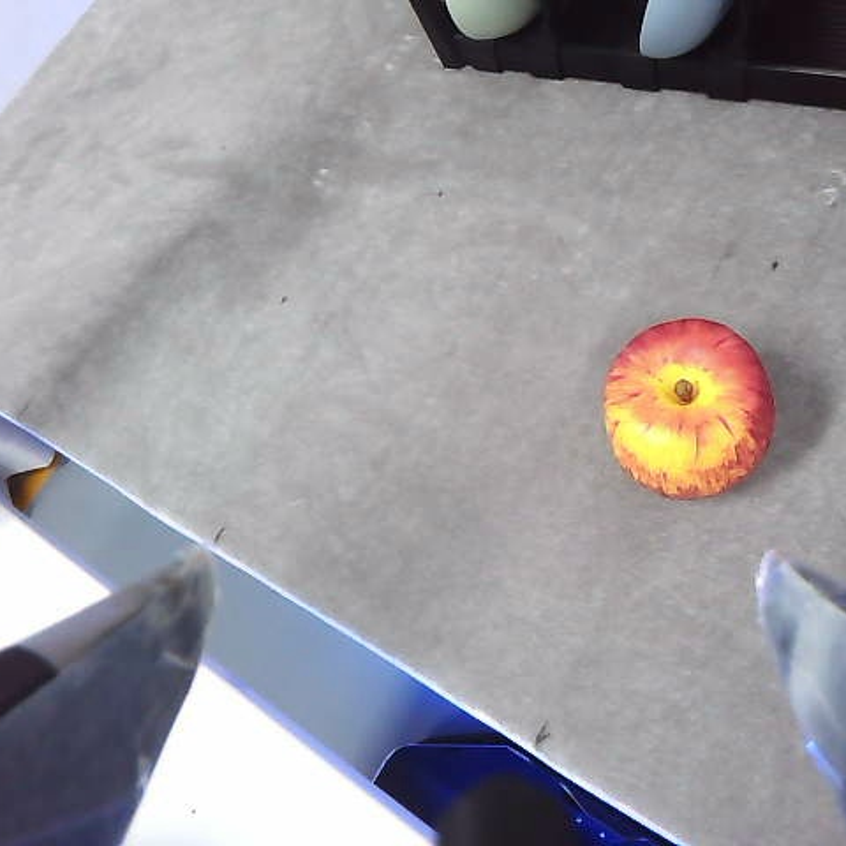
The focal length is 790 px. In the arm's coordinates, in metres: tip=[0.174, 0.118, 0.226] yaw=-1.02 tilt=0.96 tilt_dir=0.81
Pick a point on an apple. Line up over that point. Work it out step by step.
Apple: at (690, 408)
Where the gripper would land: (673, 763)
Gap right in the picture: about 0.028 m
Gap up in the picture: about 0.118 m
Picture right, in the arm's axes = (cos(yaw), sin(yaw)) = (cos(-1.02), sin(-1.02)) = (0.523, -0.852)
Picture up, in the arm's axes = (-sin(yaw), cos(yaw)) = (0.852, 0.523)
Move = gap right * picture right + gap up * picture up = 0.028 * (0.523, -0.852) + 0.118 * (0.852, 0.523) = (0.115, 0.038) m
Goal = tip + move = (0.174, 0.118) + (0.115, 0.038) = (0.289, 0.156) m
Length of the move = sqrt(0.115^2 + 0.038^2) = 0.121 m
Already lined up (within 0.02 m)? 0.121 >= 0.02, so no
